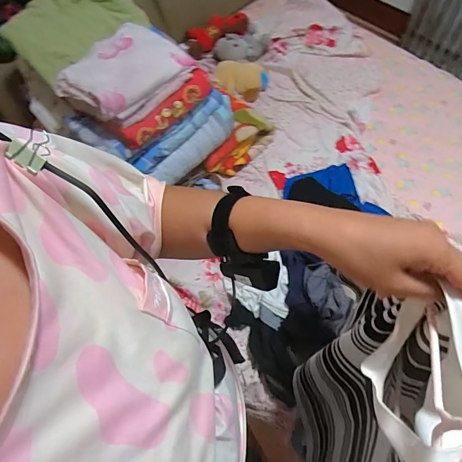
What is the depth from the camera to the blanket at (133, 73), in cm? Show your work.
Edge pixels: (81, 111), (168, 38)
True span parallel to the image plane ≈ 33.9 cm
Span in the image = √((168 - 81)² + (111 - 38)²) = 114 px
Focal length ≈ 360 px
Depth = focal length · true span / span in the image = 360 · 33.9 / 114 = 107.1 cm
